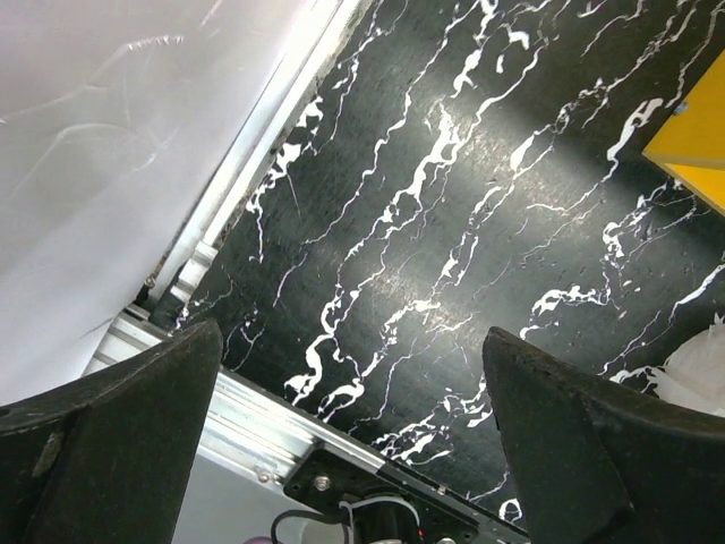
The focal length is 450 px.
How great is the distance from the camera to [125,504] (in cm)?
8.9

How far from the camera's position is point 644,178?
13.22 inches

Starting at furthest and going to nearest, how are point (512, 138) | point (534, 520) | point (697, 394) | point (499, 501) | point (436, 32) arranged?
point (499, 501) → point (697, 394) → point (512, 138) → point (436, 32) → point (534, 520)

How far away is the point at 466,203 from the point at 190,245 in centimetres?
22.2

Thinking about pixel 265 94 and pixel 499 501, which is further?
pixel 499 501

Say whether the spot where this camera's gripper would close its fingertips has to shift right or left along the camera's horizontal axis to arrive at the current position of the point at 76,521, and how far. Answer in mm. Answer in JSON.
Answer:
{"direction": "left", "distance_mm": 46}

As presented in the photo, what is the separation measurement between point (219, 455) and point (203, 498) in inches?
2.27

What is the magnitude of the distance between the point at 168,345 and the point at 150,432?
25mm

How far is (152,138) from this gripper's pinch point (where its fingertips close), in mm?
125

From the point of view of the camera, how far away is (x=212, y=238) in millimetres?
353

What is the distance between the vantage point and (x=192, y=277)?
0.36m

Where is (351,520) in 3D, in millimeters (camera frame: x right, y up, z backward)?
(-2, -228, -409)

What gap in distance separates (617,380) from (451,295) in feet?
0.58

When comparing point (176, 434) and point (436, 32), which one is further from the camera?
point (436, 32)

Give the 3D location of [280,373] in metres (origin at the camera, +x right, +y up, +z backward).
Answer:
(-0.064, -0.086, -0.387)

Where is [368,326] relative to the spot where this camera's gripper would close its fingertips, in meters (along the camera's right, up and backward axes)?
(0.014, -0.025, -0.224)

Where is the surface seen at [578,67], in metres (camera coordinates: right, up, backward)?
(0.157, 0.146, -0.309)

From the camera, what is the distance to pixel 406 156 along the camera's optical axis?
1.076 feet

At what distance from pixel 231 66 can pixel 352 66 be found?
0.357ft

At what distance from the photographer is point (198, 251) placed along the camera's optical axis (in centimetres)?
36.0

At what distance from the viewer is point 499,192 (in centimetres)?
33.8

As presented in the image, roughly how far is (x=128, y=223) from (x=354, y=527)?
32.4 cm

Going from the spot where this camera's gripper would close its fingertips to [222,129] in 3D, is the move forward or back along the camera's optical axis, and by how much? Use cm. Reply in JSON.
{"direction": "forward", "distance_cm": 14.2}

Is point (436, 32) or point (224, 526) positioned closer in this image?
point (436, 32)

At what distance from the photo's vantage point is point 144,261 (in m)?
0.33

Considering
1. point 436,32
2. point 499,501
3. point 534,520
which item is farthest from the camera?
point 499,501

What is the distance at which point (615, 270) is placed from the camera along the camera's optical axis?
0.36m
